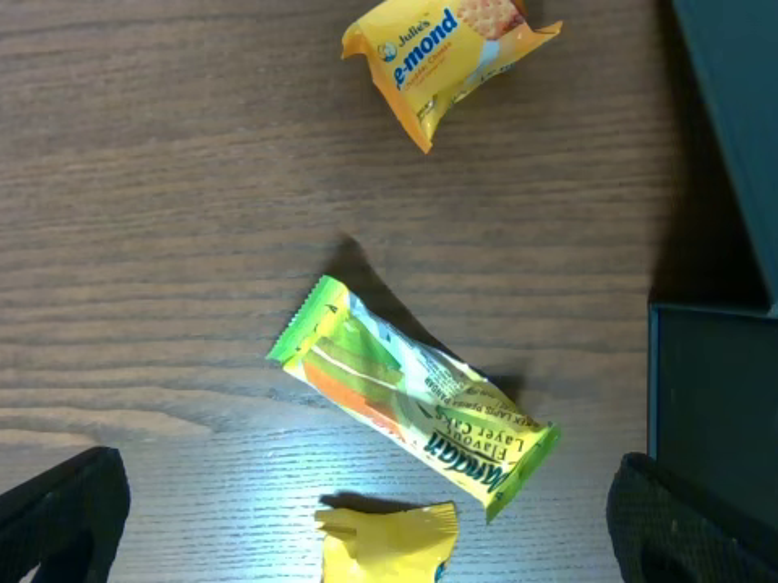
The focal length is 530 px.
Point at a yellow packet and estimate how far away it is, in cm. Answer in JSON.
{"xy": [383, 548], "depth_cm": 22.7}
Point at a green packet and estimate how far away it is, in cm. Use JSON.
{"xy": [401, 386], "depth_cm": 22.3}
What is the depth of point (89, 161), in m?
0.25
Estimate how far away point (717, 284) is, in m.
0.23
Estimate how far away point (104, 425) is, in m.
0.26
